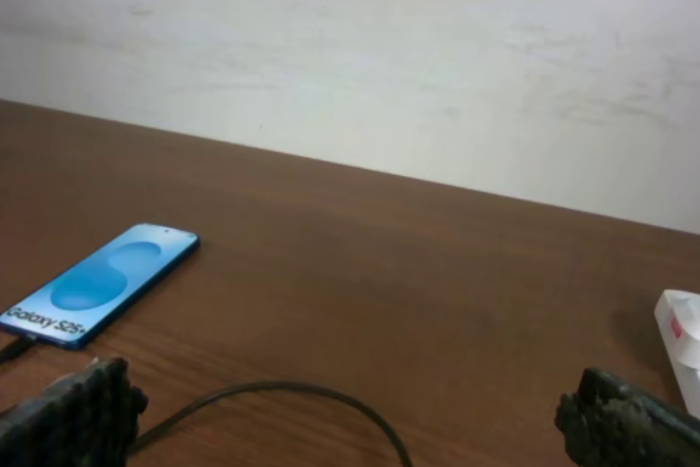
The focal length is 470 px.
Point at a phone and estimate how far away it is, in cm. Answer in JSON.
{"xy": [60, 317], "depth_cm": 34.1}
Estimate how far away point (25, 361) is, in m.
0.315
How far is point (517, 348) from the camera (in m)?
0.363
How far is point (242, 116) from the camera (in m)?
0.684
